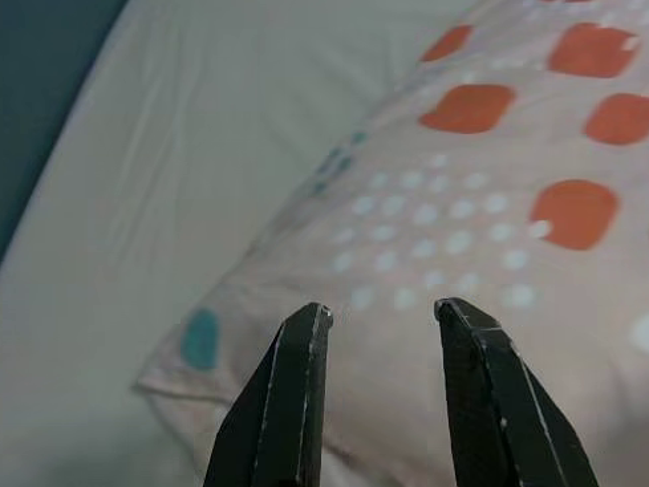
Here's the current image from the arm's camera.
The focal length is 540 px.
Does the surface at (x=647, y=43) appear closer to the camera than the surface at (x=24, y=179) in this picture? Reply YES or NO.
YES.
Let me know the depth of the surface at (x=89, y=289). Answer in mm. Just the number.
515
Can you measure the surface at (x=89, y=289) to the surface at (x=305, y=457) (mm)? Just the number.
495
